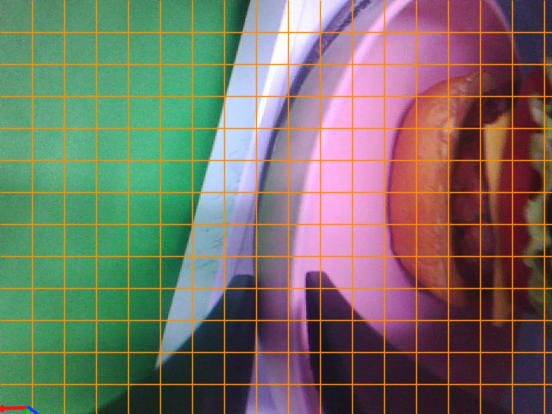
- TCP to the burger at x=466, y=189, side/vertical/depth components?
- Move 75 millimeters right, 12 millimeters up and 56 millimeters forward.
